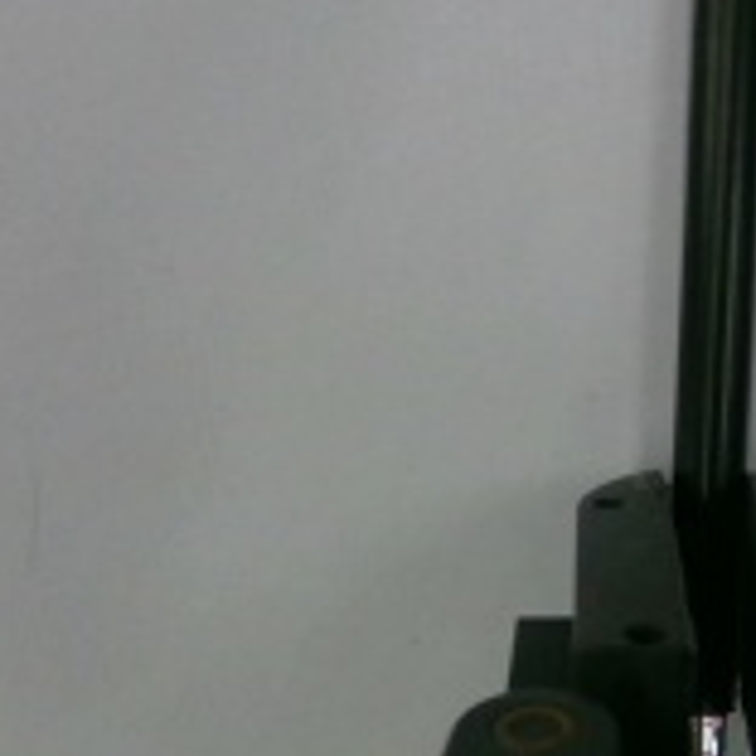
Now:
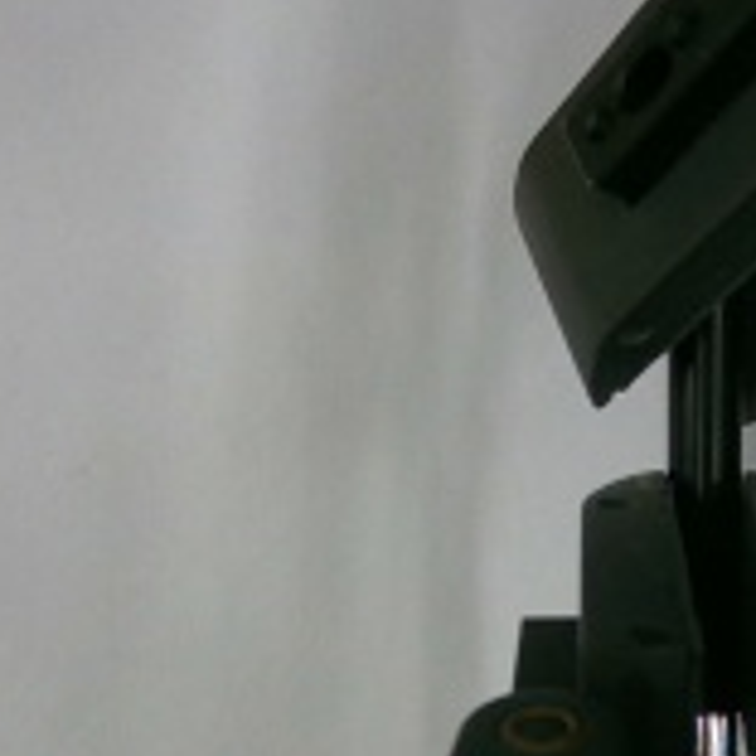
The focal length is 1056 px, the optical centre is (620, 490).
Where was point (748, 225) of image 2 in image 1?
moved
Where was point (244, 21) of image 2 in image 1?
out of view
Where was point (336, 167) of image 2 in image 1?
out of view
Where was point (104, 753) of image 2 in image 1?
out of view
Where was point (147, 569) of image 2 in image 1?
out of view
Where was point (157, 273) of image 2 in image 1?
out of view
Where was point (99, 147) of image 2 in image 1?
out of view
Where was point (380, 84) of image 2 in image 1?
out of view
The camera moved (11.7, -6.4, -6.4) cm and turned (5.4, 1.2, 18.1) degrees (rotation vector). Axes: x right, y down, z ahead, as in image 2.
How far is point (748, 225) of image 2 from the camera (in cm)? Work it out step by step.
Same point in image 1: it moved, so can't triangulate
Depth ≈ 9.6 cm
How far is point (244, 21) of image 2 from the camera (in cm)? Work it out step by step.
Same point in image 1: out of view, so can't triangulate
Depth ≈ 16.8 cm
